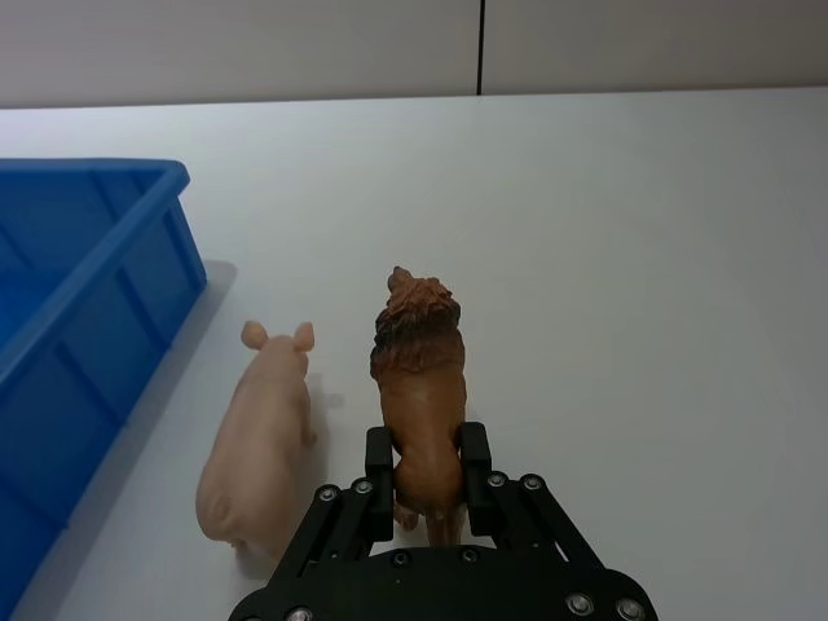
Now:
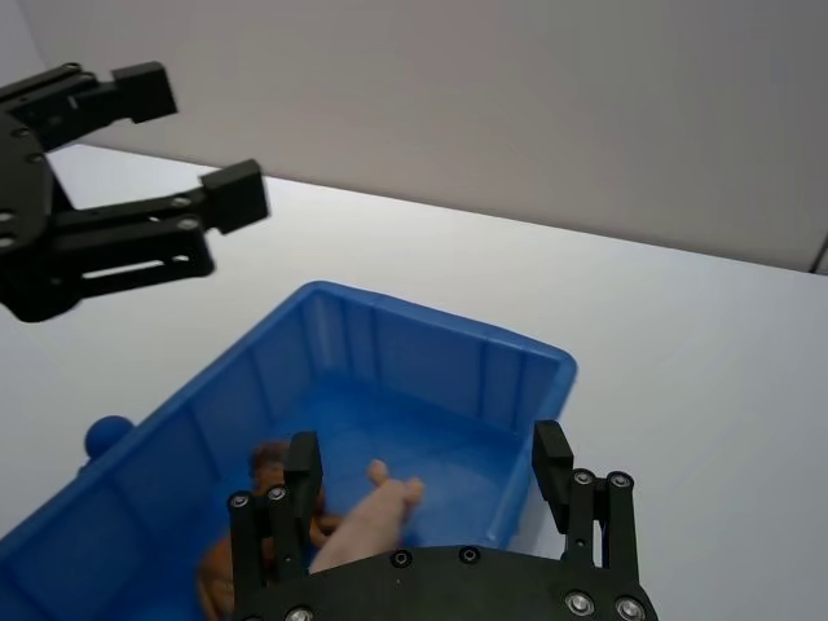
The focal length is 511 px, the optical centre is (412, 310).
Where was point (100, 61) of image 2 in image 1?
out of view
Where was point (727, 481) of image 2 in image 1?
[384, 261]
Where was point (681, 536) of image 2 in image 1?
[338, 311]
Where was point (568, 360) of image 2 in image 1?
[177, 166]
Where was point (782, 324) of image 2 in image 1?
[443, 137]
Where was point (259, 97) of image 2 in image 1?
out of view
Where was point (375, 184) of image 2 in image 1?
[42, 96]
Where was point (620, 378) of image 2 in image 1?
[295, 208]
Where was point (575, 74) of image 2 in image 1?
out of view
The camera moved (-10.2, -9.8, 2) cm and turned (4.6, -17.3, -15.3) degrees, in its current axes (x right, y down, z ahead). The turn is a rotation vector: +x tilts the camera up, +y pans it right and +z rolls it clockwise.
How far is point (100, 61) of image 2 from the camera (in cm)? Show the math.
Same point in image 1: out of view, so can't triangulate
Depth by eye ≈ 66.9 cm
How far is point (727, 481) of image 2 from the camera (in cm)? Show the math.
Same point in image 1: (384, 261)
Lens distortion: small
Corrected for the turn = (384, 261) rotated by (-4.6, 17.3, 15.3) degrees = (548, 316)
Shift in x = 548 − 727 = -179 px
Pixels from centre = 548 − 412 = 136 px
Depth = (focal length × move right − pixels from centre × move ahead) / shift = (511 × (-10.2) − 136 × 2) / (-179) = (-5212.2 − 272) / (-179) = -5484.2 / (-179) = 30.6 cm
